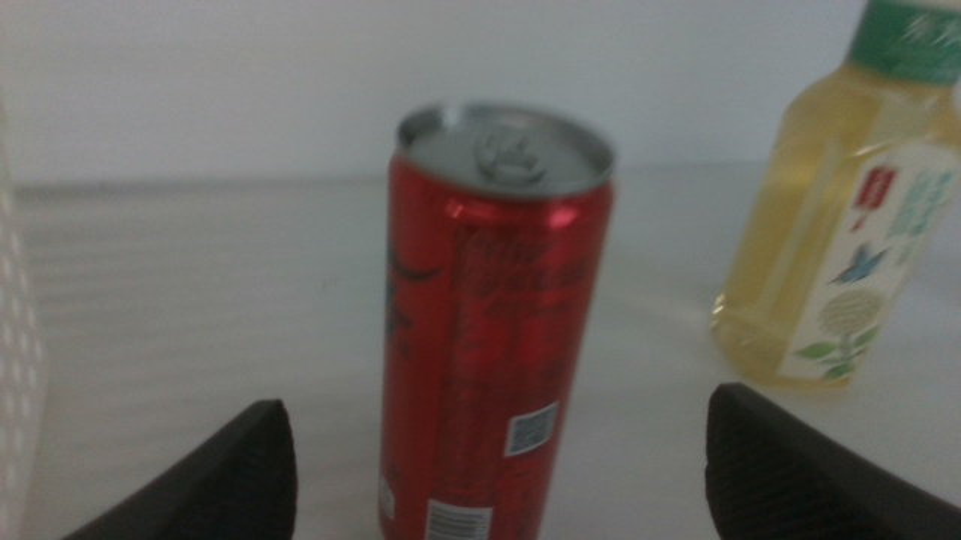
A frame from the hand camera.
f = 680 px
### up or down, gripper frame, gripper line to the red drink can, how far
Use a full sentence.
The vertical component of the red drink can's offset from the gripper axis, in the wrist image, is 1 millimeter up.

### Could you estimate how far the tall yellow bottle is from the fingertips of the gripper? Use a full sentence.
The tall yellow bottle is located 216 millimeters from the end effector's fingertips.

### I need the approach-axis distance from the fingertips to the red drink can. Use a full sentence.
The approach depth from the fingertips to the red drink can is about 51 millimeters.

